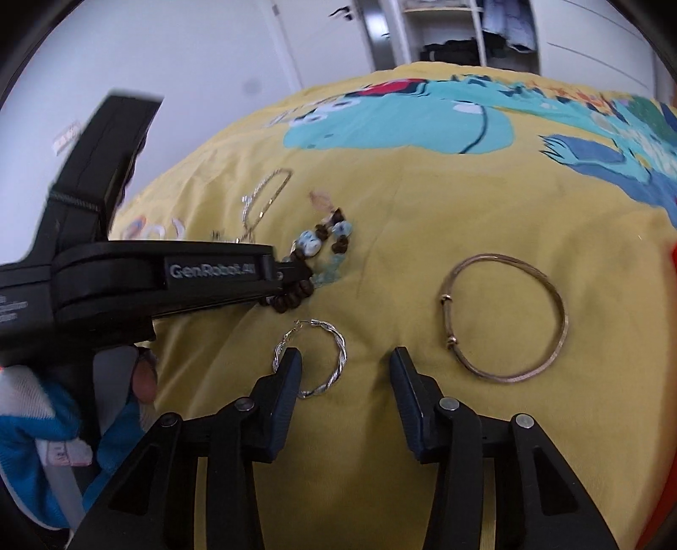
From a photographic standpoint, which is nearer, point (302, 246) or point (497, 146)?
point (302, 246)

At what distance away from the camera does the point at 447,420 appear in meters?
0.067

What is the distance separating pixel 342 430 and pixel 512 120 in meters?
0.369

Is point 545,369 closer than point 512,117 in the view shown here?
Yes

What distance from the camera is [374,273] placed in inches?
5.28

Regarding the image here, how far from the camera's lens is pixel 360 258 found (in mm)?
142

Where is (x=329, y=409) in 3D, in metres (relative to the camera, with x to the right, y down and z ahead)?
(-0.006, 0.049, 0.099)

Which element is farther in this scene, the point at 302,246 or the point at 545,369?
the point at 302,246

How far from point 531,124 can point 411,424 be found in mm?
355

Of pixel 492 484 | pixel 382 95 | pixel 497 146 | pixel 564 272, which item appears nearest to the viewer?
pixel 492 484

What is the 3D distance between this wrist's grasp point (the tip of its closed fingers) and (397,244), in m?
0.069

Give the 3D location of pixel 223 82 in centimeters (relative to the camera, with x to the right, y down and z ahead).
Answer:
(-83.7, -142.0, 123.0)

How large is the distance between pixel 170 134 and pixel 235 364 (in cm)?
169.7

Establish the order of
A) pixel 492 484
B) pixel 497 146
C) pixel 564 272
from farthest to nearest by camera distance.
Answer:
pixel 497 146 > pixel 564 272 > pixel 492 484

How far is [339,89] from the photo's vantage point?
1.987 ft

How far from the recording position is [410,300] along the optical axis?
12.1cm

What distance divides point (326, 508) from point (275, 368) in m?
0.068

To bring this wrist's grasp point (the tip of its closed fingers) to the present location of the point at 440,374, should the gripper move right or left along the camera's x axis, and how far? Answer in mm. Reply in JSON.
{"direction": "right", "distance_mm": 38}

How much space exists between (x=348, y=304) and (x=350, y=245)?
3.9 centimetres

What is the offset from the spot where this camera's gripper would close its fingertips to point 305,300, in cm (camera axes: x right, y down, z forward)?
(-2.1, -3.1, 0.6)

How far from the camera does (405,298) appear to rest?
122mm

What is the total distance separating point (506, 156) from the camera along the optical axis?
0.176 meters

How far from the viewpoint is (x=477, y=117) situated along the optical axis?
24.8cm

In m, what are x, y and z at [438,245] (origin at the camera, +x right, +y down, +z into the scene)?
(0.052, -0.024, 0.136)

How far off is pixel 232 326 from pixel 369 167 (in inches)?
6.30

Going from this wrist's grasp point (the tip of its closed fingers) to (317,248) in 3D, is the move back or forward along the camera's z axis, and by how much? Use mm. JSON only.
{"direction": "forward", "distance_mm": 21}

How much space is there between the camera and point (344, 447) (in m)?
0.088
